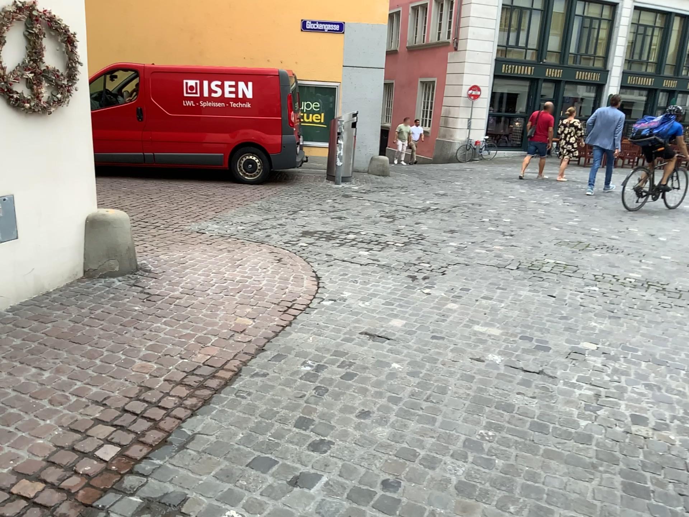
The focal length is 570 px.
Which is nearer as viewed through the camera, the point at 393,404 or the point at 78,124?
the point at 393,404

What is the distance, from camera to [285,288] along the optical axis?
4.54m

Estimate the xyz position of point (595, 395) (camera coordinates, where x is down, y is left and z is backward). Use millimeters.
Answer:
(709, -1325, -2961)

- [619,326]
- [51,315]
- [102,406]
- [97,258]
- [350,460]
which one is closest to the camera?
[350,460]

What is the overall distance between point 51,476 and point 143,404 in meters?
0.59

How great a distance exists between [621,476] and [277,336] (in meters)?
2.07

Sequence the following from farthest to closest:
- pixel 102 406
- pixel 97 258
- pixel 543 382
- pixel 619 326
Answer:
pixel 97 258 > pixel 619 326 > pixel 543 382 > pixel 102 406

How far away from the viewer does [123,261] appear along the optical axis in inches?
176

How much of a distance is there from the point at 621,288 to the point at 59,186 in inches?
176

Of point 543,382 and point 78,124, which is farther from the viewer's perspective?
point 78,124

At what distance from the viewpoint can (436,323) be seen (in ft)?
12.8

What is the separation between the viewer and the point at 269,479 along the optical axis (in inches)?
89.1

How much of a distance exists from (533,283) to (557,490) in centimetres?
281

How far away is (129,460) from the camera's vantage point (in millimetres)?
2367

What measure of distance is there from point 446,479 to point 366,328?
62.6 inches

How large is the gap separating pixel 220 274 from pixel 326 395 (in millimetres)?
2066

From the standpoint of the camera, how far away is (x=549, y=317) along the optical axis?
13.3 ft

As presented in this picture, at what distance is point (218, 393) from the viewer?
2941mm

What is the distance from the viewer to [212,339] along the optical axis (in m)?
3.54

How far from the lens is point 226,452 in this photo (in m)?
2.44

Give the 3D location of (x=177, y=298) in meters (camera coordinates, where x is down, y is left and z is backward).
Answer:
(0.29, 1.16, -4.12)

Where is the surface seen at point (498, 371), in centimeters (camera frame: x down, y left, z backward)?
(63, -89, -320)

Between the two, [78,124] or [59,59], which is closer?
[59,59]
